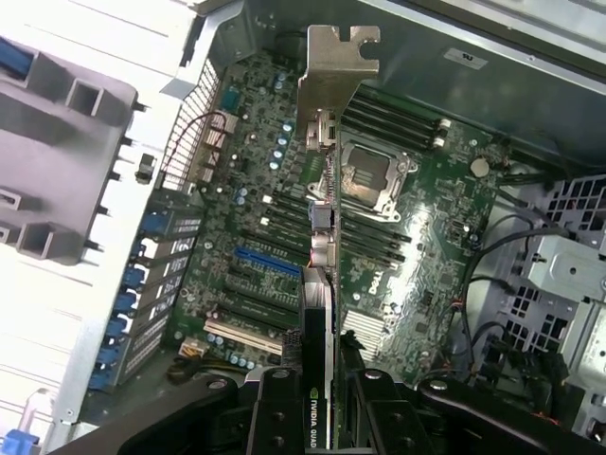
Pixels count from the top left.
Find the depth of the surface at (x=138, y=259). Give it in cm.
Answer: ~27.3 centimeters.
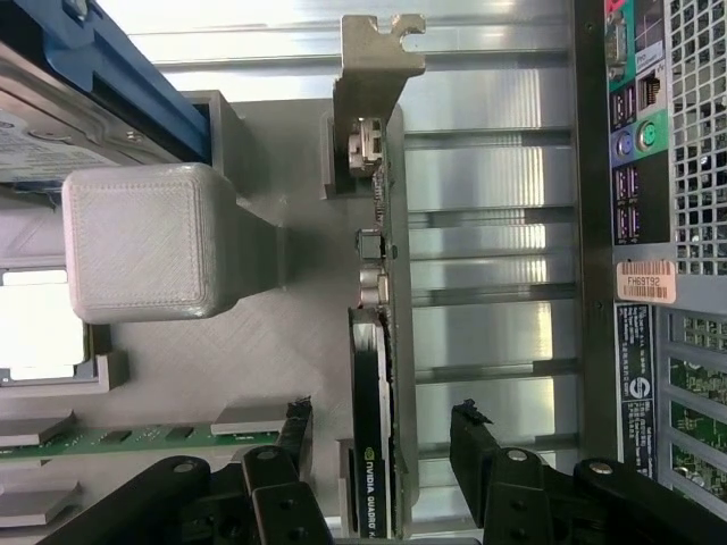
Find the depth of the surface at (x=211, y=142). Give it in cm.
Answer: ~17.9 centimeters.
